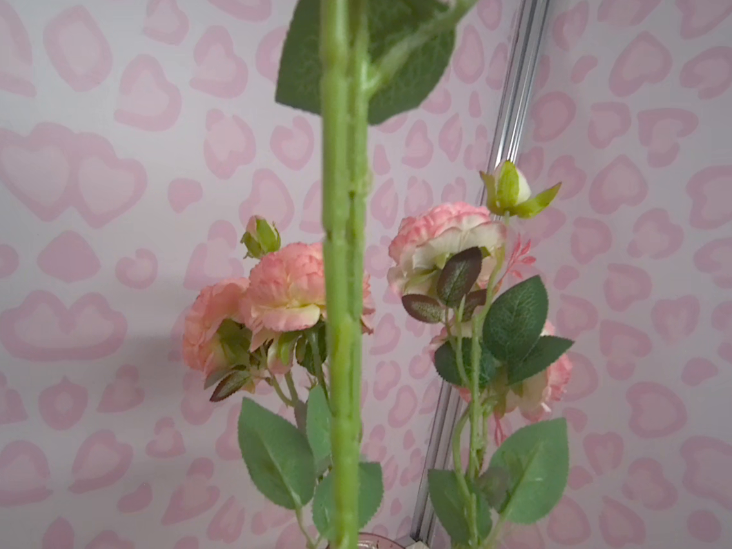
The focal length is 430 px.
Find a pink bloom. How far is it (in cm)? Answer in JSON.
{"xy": [216, 306], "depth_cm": 28.3}
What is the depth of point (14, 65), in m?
0.346
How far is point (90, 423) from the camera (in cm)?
43.9
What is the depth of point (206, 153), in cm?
45.5
